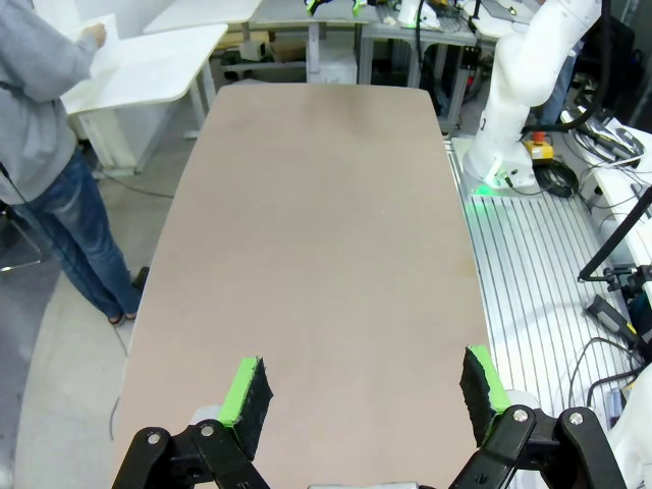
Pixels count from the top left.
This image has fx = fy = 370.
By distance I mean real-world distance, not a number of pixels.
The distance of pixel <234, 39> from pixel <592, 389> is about 313.1 cm.
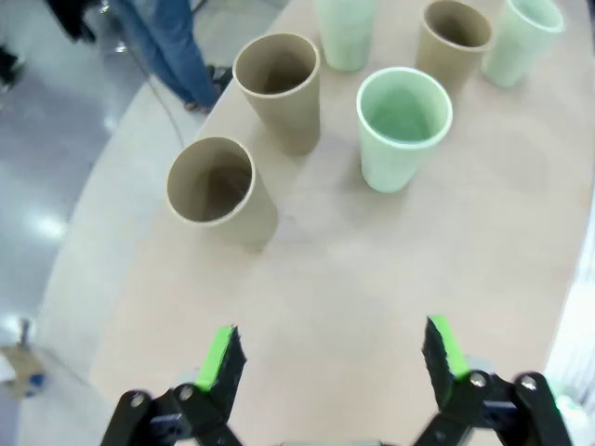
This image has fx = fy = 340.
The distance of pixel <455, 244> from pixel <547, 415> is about 36.8 cm.
